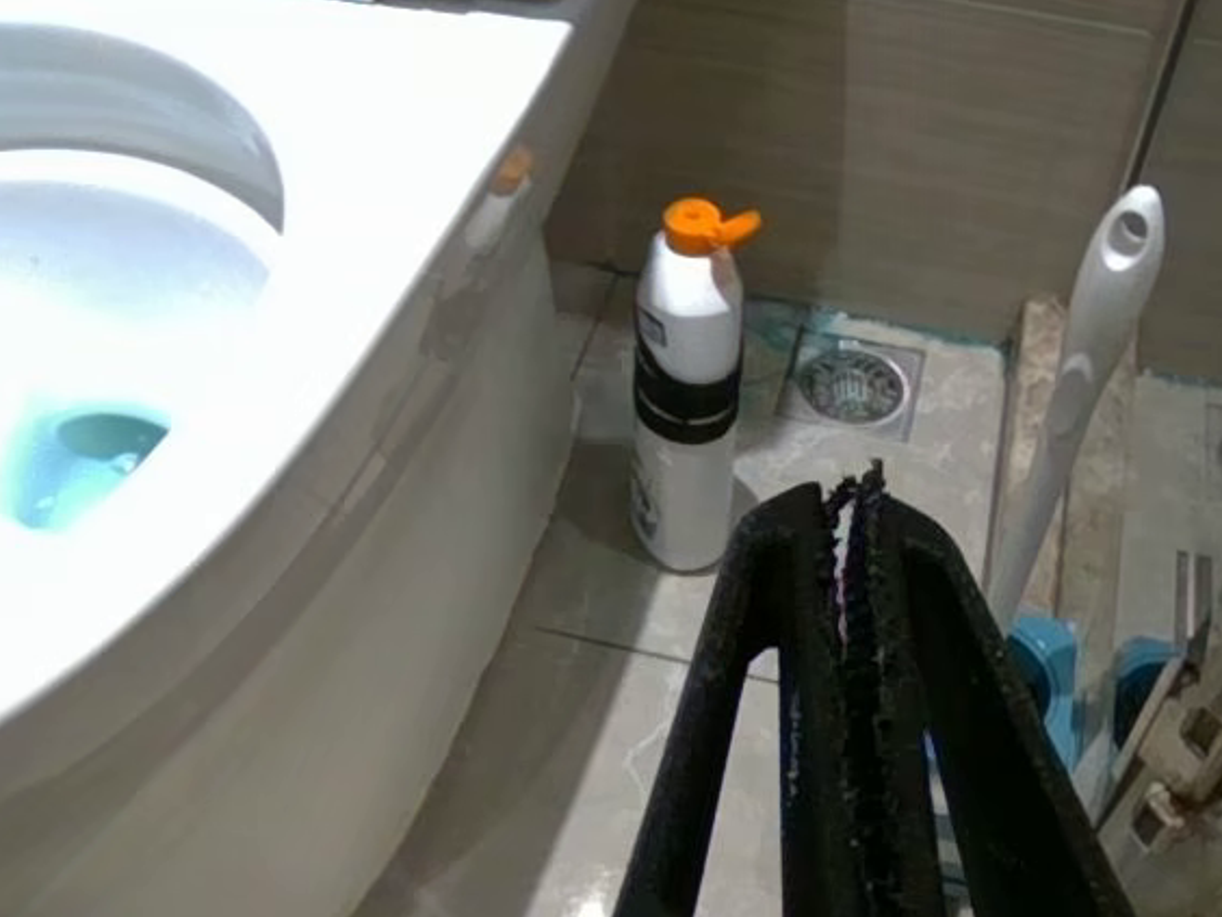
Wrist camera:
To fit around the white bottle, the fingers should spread 6.3 cm.
